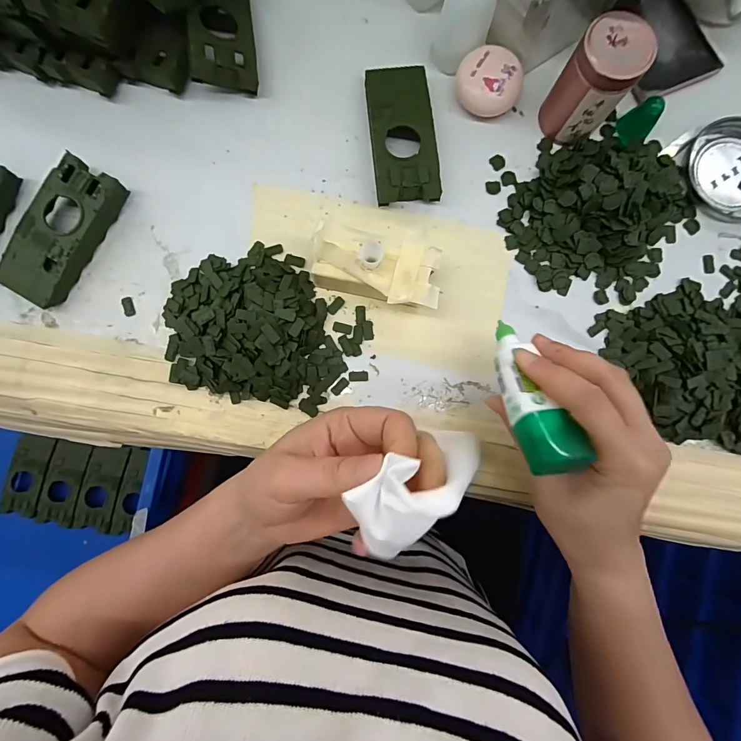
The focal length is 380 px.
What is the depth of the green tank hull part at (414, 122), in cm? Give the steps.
Edge pixels: (395, 67), (410, 201)
True size ≈ 10.1 cm
Size in pixels = √((410 − 395)² + (201 − 67)²) = 135 px
Distance from the camera = focal length × true size / size in pixels = 380 × 10.1 / 135 = 28.4 cm
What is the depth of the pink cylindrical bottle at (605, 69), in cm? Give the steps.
Edge pixels: (636, 15), (557, 143)
True size ≈ 10.4 cm
Size in pixels = √((636 − 557)² + (143 − 15)²) = 150 px
Distance from the camera = focal length × true size / size in pixels = 380 × 10.4 / 150 = 26.3 cm
